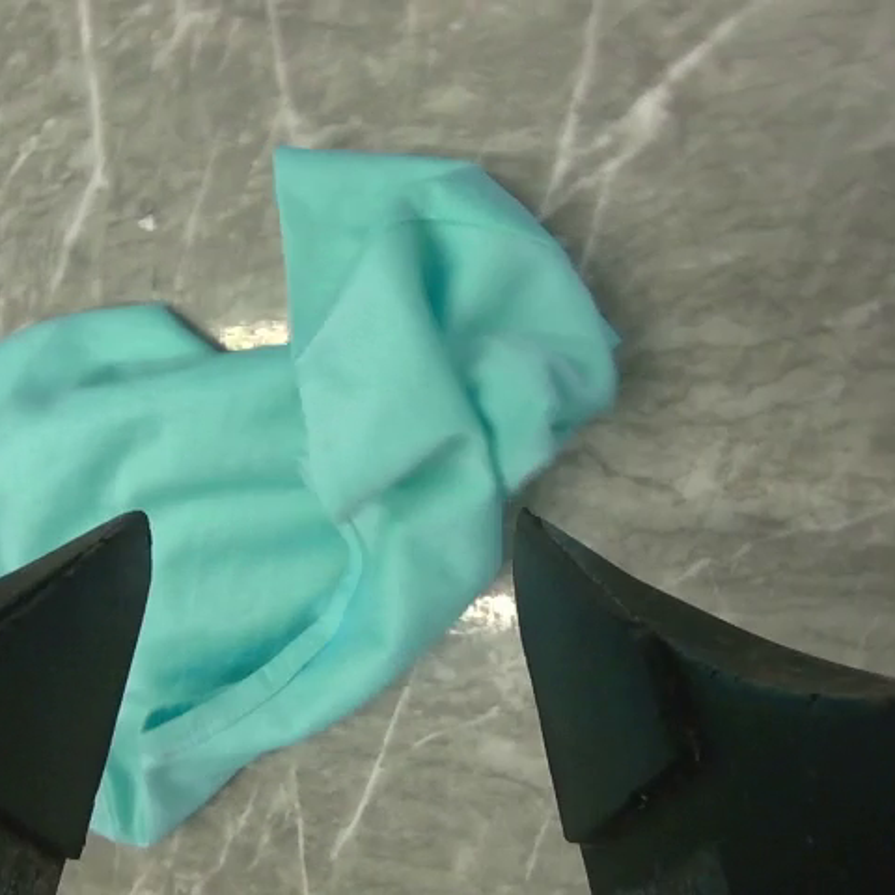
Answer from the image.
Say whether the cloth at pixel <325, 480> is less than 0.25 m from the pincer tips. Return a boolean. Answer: true
